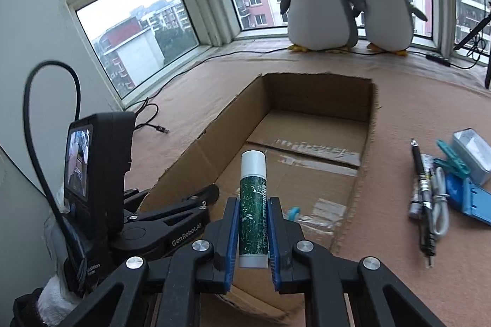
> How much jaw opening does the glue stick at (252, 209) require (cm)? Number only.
1.4
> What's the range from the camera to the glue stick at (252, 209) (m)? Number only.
0.114
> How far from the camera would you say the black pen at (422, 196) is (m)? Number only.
0.156
